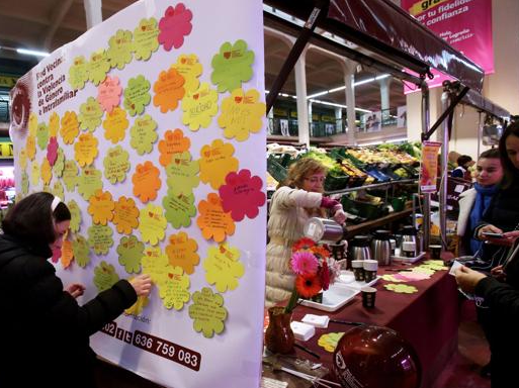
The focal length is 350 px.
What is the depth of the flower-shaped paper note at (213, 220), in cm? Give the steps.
Opposite edges: (200, 200), (225, 240)
Actual size ≈ 13.4 cm
Size in pixels = √((225 − 200)² + (240 − 200)²) = 47 px
Distance from the camera = focal length × actual size / size in pixels = 350 × 13.4 / 47 = 99.8 cm
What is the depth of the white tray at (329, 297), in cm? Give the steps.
Opposite edges: (299, 303), (359, 288)
Actual size ≈ 38.0 cm
Size in pixels = √((359 − 299)² + (303 − 288)²) = 62 px
Distance from the camera = focal length × actual size / size in pixels = 350 × 38.0 / 62 = 214.5 cm
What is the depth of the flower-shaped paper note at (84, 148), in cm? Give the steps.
Opposite edges: (85, 133), (85, 166)
Actual size ≈ 13.5 cm
Size in pixels = 166 − 133 = 33 px
Distance from the camera = focal length × actual size / size in pixels = 350 × 13.5 / 33 = 143.2 cm
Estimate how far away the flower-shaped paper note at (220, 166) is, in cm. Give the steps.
Opposite edges: (217, 139), (217, 189)
Actual size ≈ 13.9 cm
Size in pixels = 189 − 139 = 50 px
Distance from the camera = focal length × actual size / size in pixels = 350 × 13.9 / 50 = 97.3 cm
